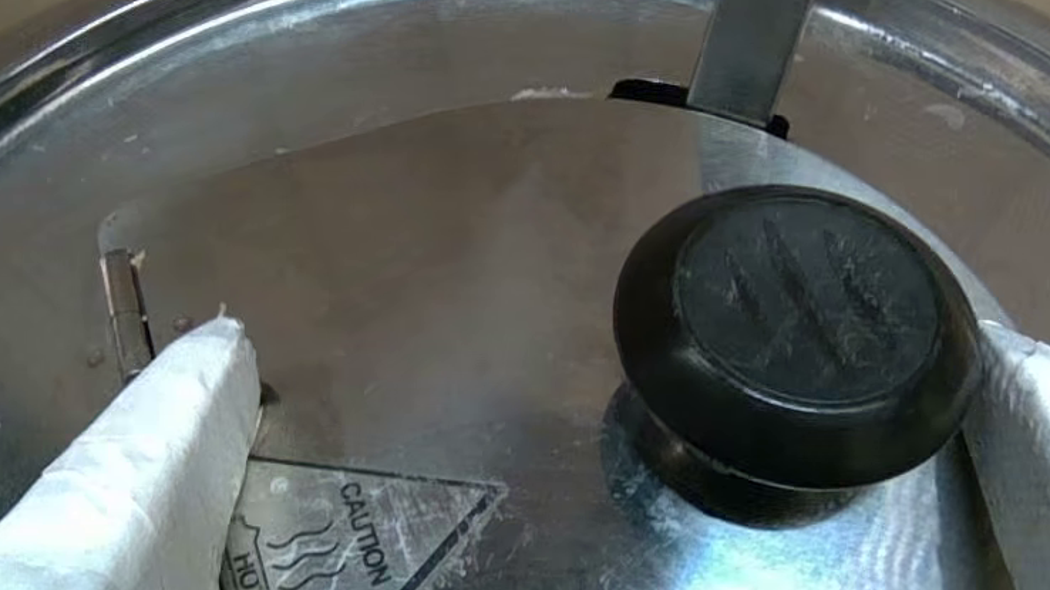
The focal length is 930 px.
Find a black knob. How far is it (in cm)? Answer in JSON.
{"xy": [798, 329], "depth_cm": 10.6}
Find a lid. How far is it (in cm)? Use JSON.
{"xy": [492, 259], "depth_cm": 13.6}
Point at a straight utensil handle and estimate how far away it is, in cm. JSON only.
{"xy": [767, 2], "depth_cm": 13.8}
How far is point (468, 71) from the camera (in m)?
0.162
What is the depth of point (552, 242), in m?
0.137
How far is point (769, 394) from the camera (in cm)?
10.2
